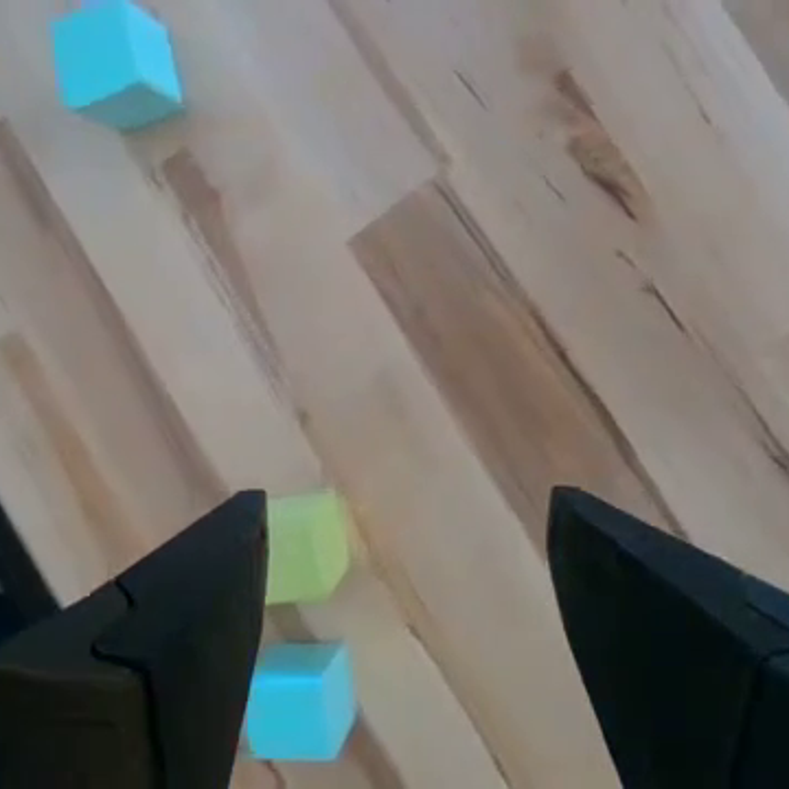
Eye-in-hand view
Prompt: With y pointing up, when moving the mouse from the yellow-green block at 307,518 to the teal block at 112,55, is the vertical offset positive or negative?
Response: positive

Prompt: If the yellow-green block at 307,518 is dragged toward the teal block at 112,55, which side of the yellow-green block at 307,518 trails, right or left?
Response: right

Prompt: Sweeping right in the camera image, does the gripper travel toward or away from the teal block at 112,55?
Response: away from

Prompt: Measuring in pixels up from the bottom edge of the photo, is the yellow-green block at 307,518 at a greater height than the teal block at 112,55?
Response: no

